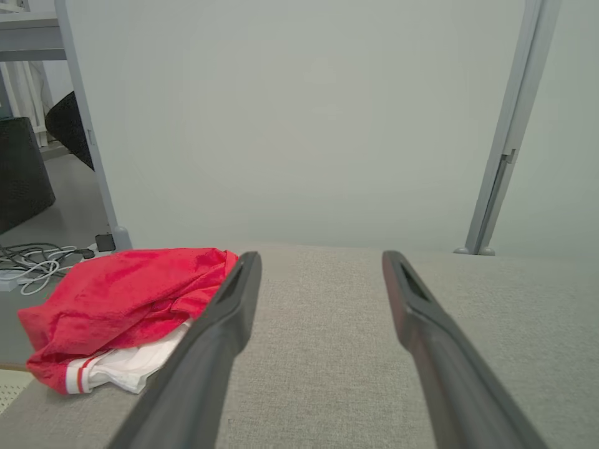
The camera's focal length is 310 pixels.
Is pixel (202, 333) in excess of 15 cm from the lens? no
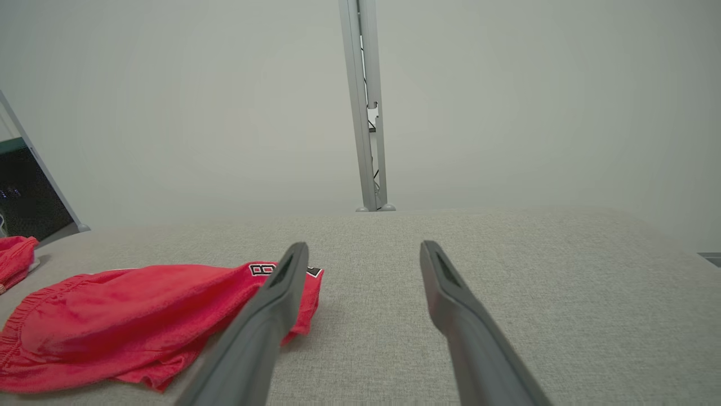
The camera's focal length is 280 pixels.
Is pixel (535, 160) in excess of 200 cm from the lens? no
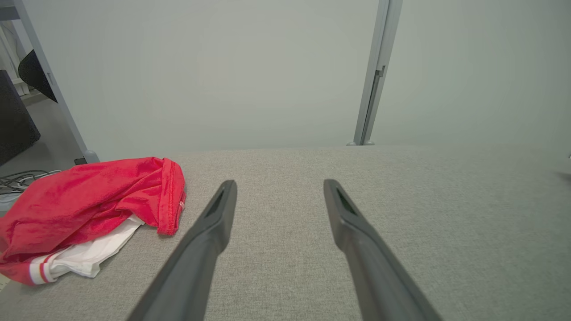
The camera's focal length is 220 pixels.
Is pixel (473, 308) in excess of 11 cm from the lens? yes
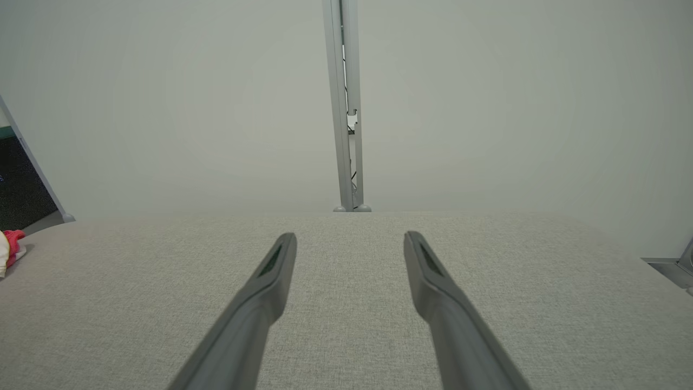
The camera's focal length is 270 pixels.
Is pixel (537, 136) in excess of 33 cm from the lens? yes
